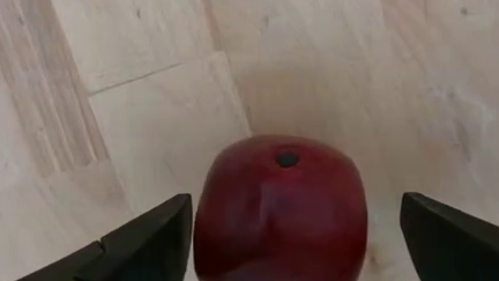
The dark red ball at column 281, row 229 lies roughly 3.3 cm from the fingertips.
